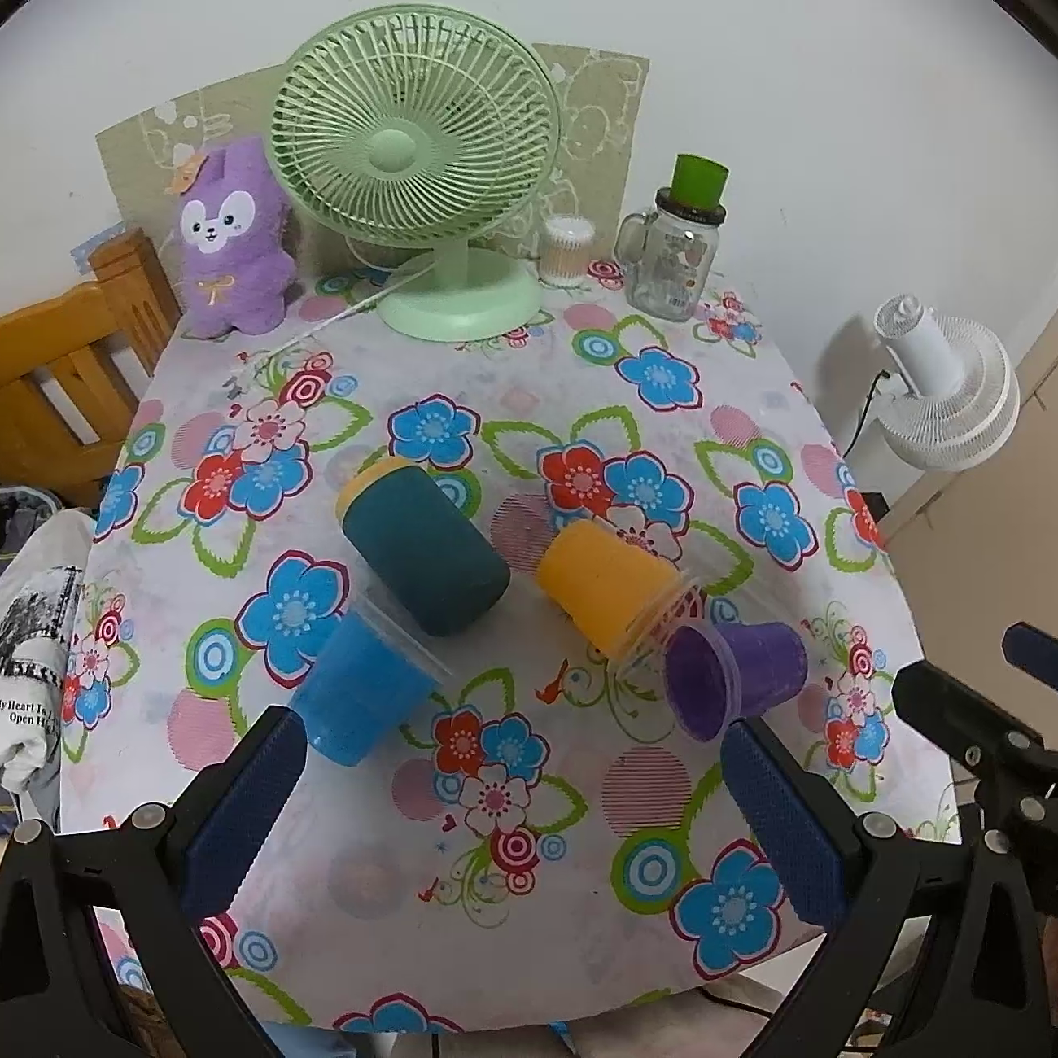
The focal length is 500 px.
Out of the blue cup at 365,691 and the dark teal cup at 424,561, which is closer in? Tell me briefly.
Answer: That's the blue cup.
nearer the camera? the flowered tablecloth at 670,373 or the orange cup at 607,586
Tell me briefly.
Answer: The orange cup is closer to the camera.
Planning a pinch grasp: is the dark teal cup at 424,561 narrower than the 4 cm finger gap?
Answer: no
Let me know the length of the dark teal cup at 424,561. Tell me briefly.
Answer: Somewhere around 11.8 cm.
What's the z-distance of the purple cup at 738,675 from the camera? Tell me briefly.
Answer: Its depth is about 24.0 cm.
